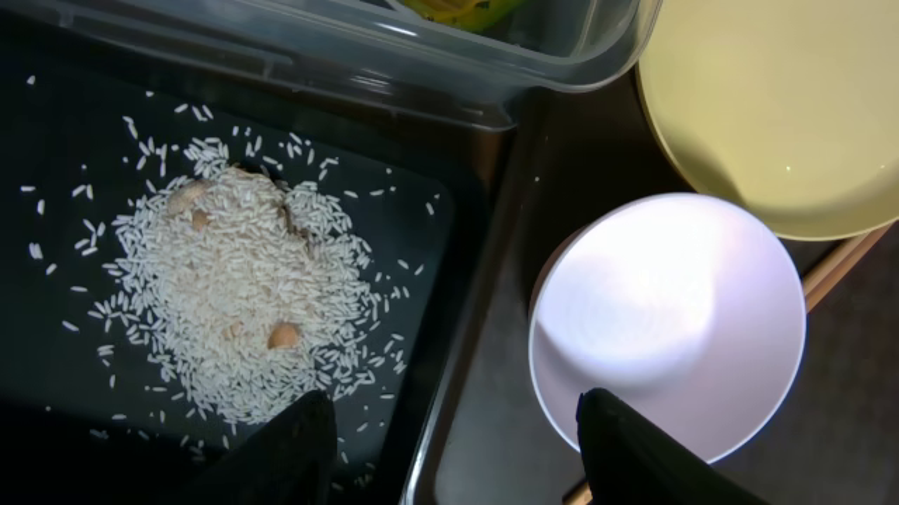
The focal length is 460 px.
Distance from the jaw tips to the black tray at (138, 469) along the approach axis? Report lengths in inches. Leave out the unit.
3.1
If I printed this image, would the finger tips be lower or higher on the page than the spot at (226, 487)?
higher
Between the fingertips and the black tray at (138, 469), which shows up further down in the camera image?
the black tray at (138, 469)
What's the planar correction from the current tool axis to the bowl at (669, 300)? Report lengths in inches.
right 4.3; down 2.0
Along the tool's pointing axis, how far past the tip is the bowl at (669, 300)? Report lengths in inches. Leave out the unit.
5.0
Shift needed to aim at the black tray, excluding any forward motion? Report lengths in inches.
left 5.9; down 4.6
